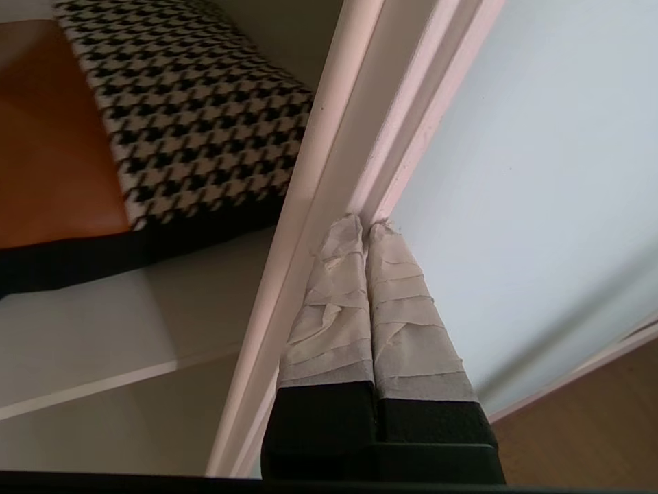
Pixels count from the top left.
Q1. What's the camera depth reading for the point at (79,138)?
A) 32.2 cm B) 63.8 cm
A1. A)

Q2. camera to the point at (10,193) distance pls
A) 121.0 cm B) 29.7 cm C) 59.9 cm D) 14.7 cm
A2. B)

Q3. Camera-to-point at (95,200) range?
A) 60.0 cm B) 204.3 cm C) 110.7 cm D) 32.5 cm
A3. D)

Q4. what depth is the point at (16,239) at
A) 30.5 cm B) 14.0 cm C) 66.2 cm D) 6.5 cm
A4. A)

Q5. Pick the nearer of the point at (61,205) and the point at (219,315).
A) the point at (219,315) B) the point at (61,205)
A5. B)

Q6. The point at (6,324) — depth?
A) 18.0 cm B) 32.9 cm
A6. B)

